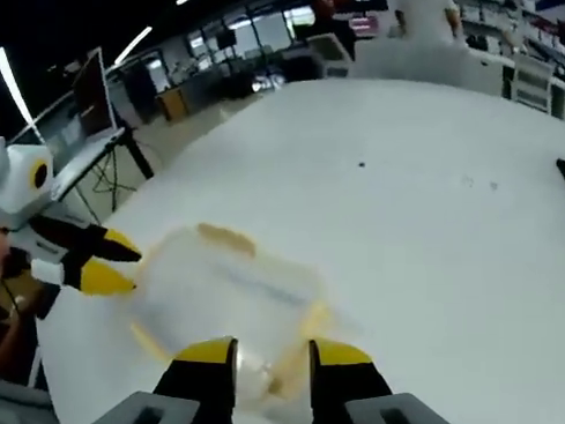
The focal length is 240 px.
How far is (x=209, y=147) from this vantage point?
1.934 feet

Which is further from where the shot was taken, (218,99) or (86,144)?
(218,99)

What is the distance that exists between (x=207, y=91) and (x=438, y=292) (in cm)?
515.6

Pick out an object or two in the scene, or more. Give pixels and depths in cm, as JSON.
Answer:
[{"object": "container", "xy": [227, 292], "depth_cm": 24.6}]

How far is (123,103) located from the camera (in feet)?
12.496

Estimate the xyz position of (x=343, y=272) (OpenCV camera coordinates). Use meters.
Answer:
(0.060, 0.058, 0.229)

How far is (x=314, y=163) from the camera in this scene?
1.285ft

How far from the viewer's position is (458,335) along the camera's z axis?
14.6 cm

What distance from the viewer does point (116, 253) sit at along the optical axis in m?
0.207

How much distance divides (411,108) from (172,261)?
589 mm

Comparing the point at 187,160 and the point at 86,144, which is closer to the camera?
the point at 187,160

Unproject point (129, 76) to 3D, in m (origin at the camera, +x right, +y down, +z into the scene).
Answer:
(-3.009, -2.842, 3.716)

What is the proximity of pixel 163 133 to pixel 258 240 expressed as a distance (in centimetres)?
452.5

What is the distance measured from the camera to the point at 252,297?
23.3cm

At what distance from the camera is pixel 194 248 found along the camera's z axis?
12.29 inches

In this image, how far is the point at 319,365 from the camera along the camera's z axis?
85 mm

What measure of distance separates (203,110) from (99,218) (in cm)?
413.3

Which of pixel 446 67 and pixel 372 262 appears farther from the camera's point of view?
pixel 446 67
